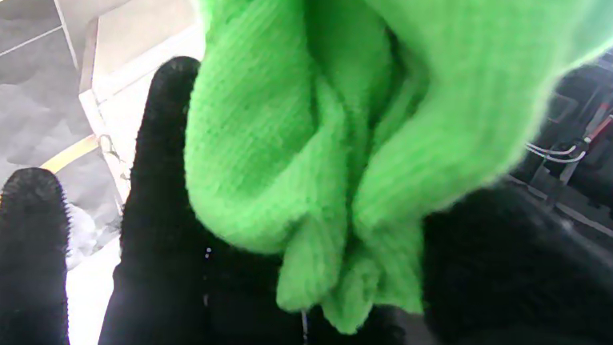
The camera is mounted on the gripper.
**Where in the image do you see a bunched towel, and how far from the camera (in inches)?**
(333, 109), 2.8 in

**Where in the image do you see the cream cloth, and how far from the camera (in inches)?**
The camera can't see the cream cloth from here.

